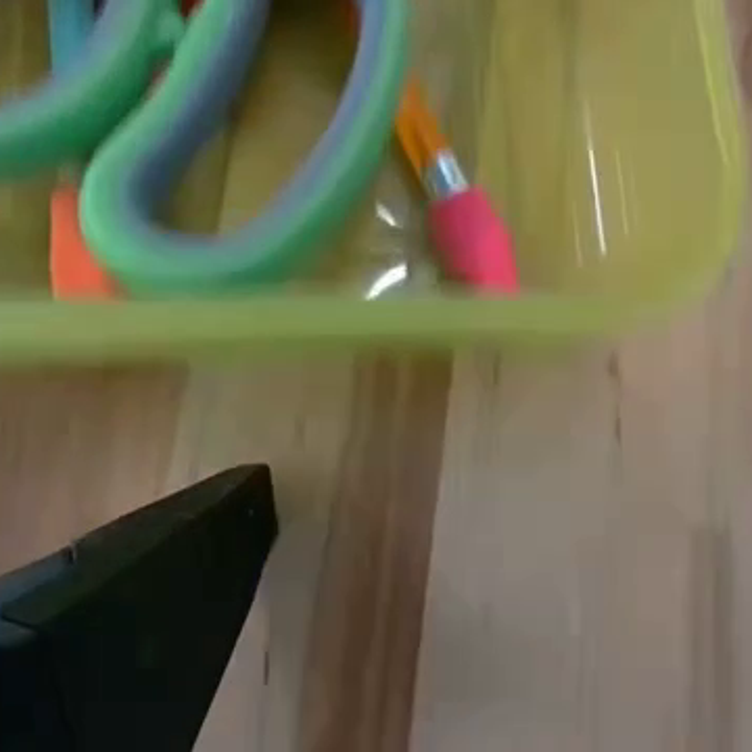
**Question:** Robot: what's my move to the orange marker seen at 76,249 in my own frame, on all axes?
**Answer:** 2.7 inches left / 1.6 inches up / 0.2 inches forward

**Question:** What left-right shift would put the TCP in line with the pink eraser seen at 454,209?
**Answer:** 0.5 inches left

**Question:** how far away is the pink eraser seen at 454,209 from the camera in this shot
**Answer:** 4.6 inches

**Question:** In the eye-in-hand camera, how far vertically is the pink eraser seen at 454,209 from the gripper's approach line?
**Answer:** 1.7 inches up

